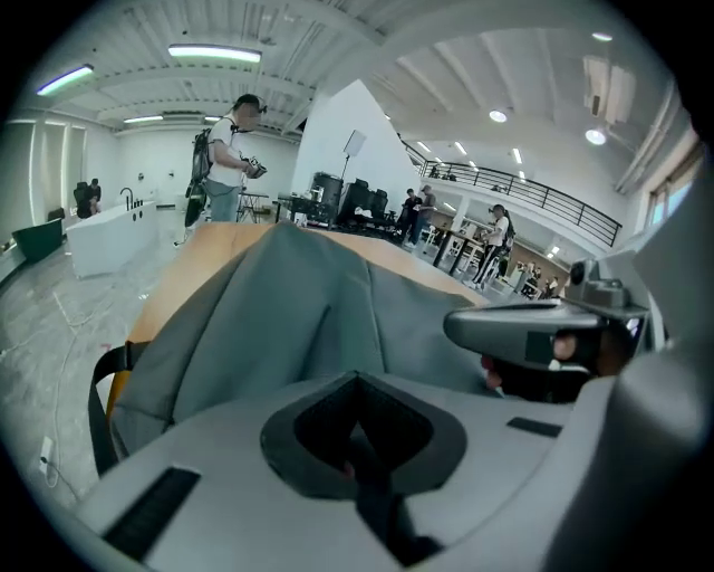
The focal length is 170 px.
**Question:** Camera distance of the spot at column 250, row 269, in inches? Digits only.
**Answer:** 6.1

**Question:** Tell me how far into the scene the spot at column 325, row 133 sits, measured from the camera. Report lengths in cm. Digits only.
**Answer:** 246.0

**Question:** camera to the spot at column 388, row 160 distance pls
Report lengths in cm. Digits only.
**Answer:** 387.7

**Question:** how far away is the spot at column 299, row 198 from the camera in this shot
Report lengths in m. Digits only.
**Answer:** 1.481

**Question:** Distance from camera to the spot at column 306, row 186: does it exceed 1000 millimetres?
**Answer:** yep

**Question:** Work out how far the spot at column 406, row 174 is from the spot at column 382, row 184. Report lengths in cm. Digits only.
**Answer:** 126.7

